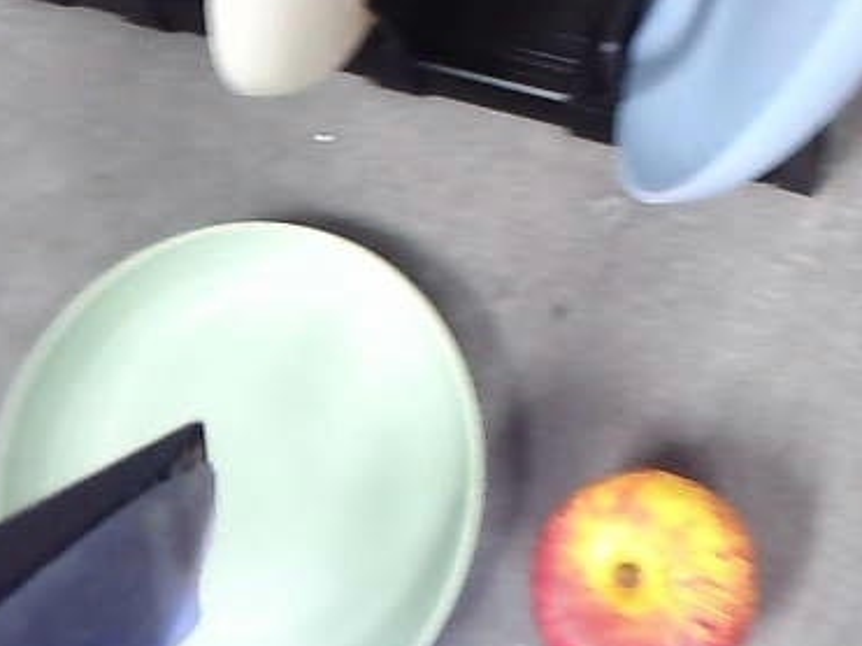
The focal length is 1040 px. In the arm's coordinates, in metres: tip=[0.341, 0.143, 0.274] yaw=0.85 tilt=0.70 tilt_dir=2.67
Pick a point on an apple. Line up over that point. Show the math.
Apple: pixel (644, 584)
Where the gripper would land: (673, 524)
Gap right in the picture ~ -0.010 m
Gap up in the picture ~ -0.018 m
Picture right, in the arm's axes = (cos(yaw), sin(yaw)) = (cos(0.85), sin(0.85)) = (0.660, 0.751)
Picture up, in the arm's axes = (-sin(yaw), cos(yaw)) = (-0.751, 0.660)
Move = gap right * picture right + gap up * picture up = -0.010 * (0.660, 0.751) + (-0.018) * (-0.751, 0.660) = (0.007, -0.019) m
New position = tip + move = (0.341, 0.143) + (0.007, -0.019) = (0.348, 0.124) m
Length of the move = sqrt(0.007**2 + (-0.019)**2) = 0.02025 m
Already lined up (within 0.02 m)? 0.02025 >= 0.02, so no
